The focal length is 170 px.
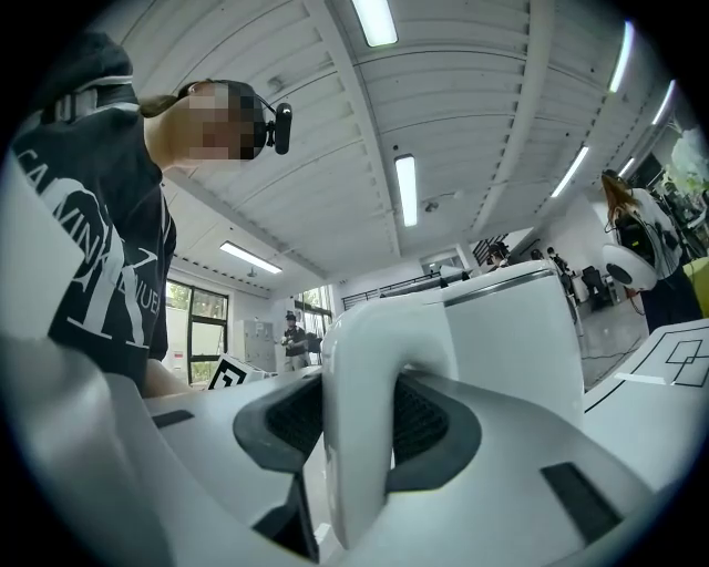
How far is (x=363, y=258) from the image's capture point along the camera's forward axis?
13.007ft

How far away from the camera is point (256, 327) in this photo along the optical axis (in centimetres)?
359.5

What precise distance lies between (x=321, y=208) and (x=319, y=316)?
4.153 metres

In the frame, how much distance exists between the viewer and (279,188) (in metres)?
1.826

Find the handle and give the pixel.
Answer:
[360, 422]

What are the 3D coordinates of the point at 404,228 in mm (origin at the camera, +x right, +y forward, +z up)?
(935, 3105, 1104)

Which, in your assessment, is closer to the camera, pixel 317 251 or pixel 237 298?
pixel 317 251

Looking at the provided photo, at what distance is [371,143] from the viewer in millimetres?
1363

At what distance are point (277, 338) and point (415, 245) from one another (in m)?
4.398

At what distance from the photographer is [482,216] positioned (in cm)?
283.9

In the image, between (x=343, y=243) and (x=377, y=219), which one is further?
(x=343, y=243)

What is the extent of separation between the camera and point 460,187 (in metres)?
2.218

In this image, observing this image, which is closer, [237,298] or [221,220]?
[221,220]

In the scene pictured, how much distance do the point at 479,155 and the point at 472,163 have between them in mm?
148

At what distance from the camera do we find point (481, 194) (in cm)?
235.2

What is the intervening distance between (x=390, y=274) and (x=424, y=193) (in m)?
5.060

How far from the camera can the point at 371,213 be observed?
2571 millimetres

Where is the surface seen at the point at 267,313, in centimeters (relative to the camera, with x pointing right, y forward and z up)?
(-266.9, 462.5, -85.9)
